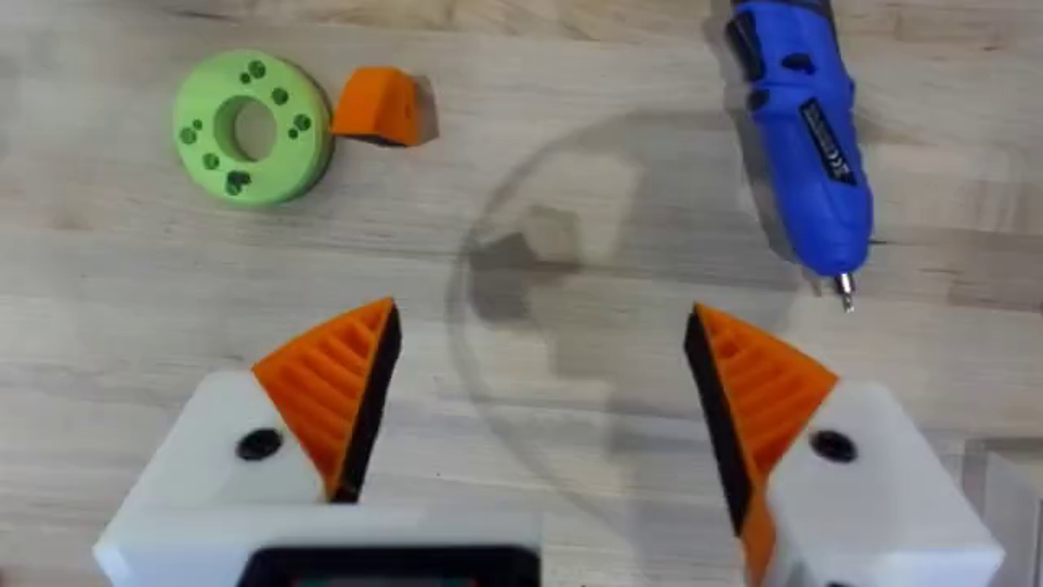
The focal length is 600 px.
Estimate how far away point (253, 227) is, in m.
0.378
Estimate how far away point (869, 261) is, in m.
0.362
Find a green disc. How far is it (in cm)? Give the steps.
Position in the image: (240, 75)
Edge pixels: (252, 51), (252, 204)
Apparent size = 204 - 51 = 153 px
True size ≈ 8.7 cm
Distance = focal length * true size / apparent size = 600 * 8.7 / 153 = 34.1 cm
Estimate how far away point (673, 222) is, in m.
0.364
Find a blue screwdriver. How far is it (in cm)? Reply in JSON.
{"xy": [779, 31], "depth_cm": 30.9}
